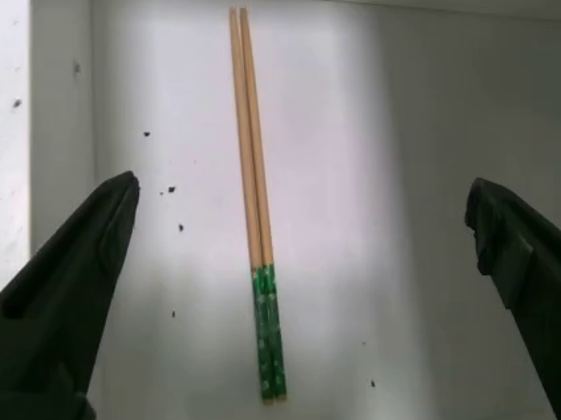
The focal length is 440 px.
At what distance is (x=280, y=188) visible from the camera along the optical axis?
253 millimetres

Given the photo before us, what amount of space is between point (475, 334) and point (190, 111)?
217mm

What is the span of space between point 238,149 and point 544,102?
0.224 m

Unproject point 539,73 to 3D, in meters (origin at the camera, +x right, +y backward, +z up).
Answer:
(0.186, -0.312, 0.099)

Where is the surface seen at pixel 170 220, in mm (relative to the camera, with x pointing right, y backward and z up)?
(-60, -233, -6)

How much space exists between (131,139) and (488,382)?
0.825 feet

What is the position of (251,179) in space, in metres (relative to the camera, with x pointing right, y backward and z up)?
(-0.017, -0.246, 0.017)

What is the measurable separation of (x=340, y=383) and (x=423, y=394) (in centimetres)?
5.2

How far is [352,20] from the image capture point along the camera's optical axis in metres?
0.285

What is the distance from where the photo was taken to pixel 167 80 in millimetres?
247

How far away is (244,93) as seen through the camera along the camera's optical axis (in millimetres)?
256

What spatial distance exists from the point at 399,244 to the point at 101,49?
0.683 feet

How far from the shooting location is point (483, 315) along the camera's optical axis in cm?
27.0

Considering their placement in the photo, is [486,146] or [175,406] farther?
[486,146]

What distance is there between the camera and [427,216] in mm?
274

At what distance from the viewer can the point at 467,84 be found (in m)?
0.299

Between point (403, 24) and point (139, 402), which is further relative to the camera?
point (403, 24)

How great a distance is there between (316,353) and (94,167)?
0.506ft

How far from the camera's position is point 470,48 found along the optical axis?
30.4 centimetres

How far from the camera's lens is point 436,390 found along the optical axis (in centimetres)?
25.3
